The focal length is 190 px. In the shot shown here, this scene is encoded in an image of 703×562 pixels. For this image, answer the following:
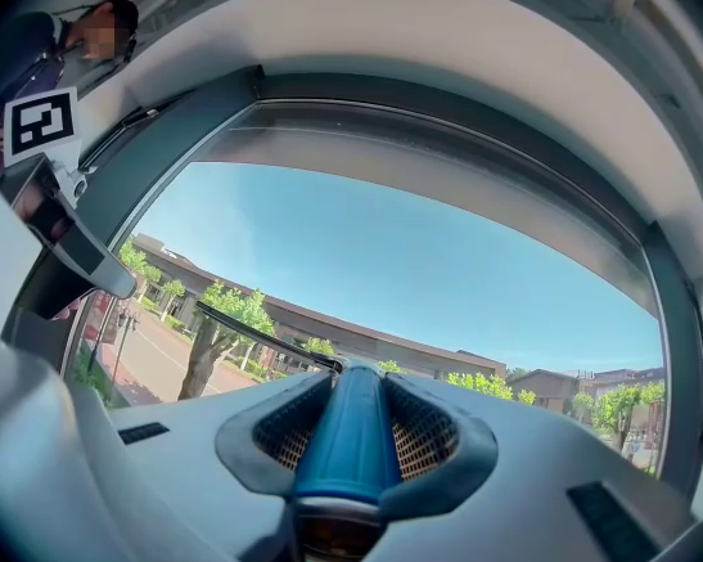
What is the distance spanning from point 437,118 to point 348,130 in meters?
0.295

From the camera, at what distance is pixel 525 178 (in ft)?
1.450

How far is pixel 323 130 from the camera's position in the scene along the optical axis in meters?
0.589

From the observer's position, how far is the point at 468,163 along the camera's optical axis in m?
0.516

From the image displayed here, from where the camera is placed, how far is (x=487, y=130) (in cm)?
38.2

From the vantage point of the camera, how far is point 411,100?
15.85 inches

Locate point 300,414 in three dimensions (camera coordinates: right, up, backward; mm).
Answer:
(-23, -57, -73)

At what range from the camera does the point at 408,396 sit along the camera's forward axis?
3.10 inches

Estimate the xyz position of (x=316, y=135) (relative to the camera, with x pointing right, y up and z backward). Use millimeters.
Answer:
(-137, 548, -624)

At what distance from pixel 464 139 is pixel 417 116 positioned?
15.3 centimetres

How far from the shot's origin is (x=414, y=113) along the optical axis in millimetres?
421

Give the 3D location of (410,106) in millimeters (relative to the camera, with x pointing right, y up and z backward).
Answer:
(158, 485, -410)

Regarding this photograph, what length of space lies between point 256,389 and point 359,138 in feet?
2.479

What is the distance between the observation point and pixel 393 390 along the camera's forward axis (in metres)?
0.089

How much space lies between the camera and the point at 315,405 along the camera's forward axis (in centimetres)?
8.5

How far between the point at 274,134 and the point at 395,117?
508mm

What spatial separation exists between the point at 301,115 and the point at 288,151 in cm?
18.4

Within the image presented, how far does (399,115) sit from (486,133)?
0.253 m
